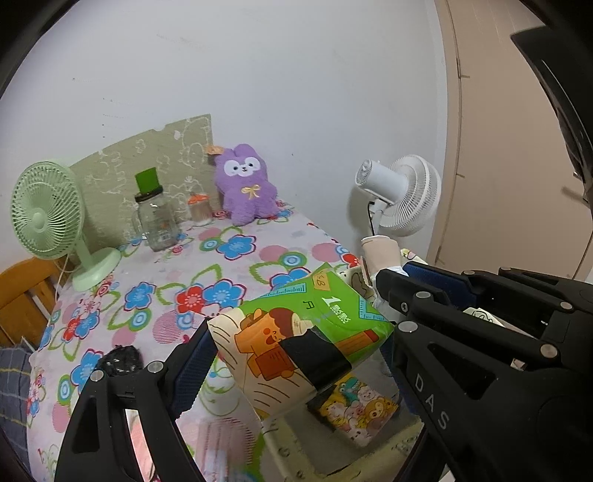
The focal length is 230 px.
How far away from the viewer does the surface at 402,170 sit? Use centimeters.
approximately 66.6 centimeters
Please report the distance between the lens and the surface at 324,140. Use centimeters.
approximately 66.0 centimeters
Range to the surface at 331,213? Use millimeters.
approximately 822 millimeters
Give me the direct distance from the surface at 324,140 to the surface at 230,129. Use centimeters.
approximately 29.9 centimeters
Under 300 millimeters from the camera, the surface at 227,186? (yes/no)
no
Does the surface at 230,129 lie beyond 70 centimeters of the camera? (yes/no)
no
